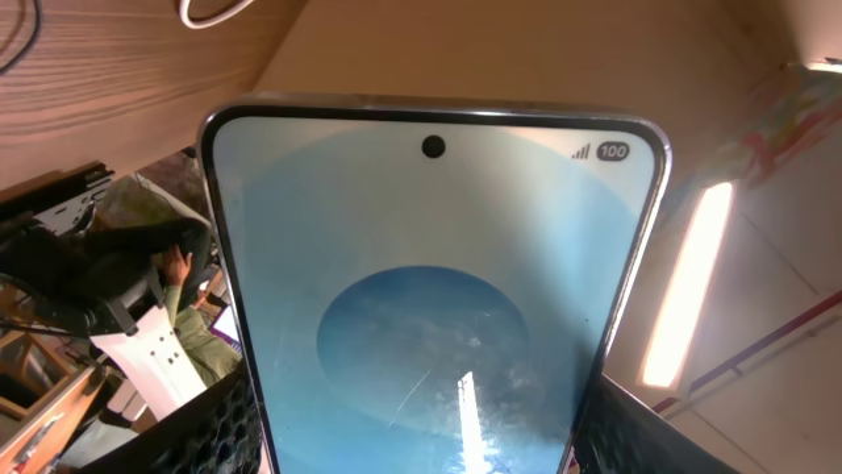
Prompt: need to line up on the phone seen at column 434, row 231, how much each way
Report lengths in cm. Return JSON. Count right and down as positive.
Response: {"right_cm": 0.3, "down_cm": -4.2}

